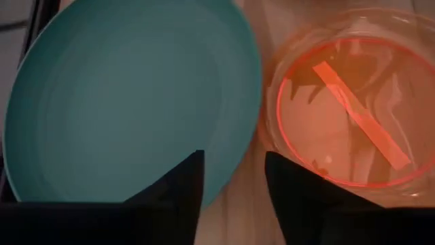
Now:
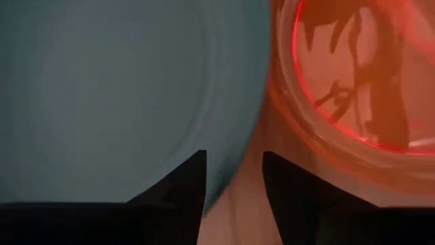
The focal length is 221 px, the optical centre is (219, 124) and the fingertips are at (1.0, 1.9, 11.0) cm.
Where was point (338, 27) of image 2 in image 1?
[315, 88]
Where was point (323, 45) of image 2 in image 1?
[303, 99]
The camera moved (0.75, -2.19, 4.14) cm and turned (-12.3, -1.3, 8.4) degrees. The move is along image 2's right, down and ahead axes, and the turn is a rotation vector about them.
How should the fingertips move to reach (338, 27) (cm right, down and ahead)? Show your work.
Same point in image 1: (315, 88)
Lens distortion: small
With the camera's turn undone = (315, 88) rotated by (12.3, 1.3, -8.4) degrees = (317, 21)
Shift in x = 317 - 338 = -21 px
Pixels from centre = 317 - 219 = 98 px
Depth = (focal length × move right - pixels from centre × move ahead) / shift = (221 × 0.75 - 98 × 4.14) / (-21) = (165.75 - 405.72) / (-21) = -239.97 / (-21) = 11.4 cm
Right of the camera ≈ 6.3 cm
Down from the camera ≈ -5.1 cm
Offset = (right, down, depth) - fingertips = (6.3, -5.1, 11.4) - (1.0, 1.9, 11.0) = (5.3, -7.0, 0.4) cm
Between the fingers? no
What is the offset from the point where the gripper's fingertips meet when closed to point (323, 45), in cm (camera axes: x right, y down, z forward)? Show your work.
Same point in image 1: (303, 99)
Lens distortion: small
With the camera's turn undone = (303, 99) rotated by (12.3, 1.3, -8.4) degrees = (305, 35)
Shift in x = 305 - 323 = -18 px
Pixels from centre = 305 - 219 = 86 px
Depth = (focal length × move right - pixels from centre × move ahead) / shift = (221 × 0.75 - 86 × 4.14) / (-18) = (165.75 - 356.04) / (-18) = -190.29 / (-18) = 10.6 cm
Right of the camera = (x - centre x) × depth / focal length = (323 - 219) × 10.6 / 221 = 5.0 cm
Down from the camera = (y - centre y) × depth / focal length = (45 - 124) × 10.6 / 221 = -3.8 cm
Offset = (right, down, depth) - fingertips = (5.0, -3.8, 10.6) - (1.0, 1.9, 11.0) = (4.0, -5.7, -0.4) cm
Between the fingers? no
